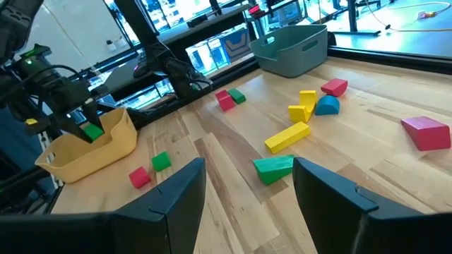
Seen from the camera, is the motion left or right when the hand shifts sideways from where the pink block at (429,132) is to where the green block at (273,168) is?
(A) left
(B) right
=> A
Which appears later when sweeping across the photo from left to right, the green block at (273,168) or the pink block at (429,132)?
(A) the green block
(B) the pink block
=> B
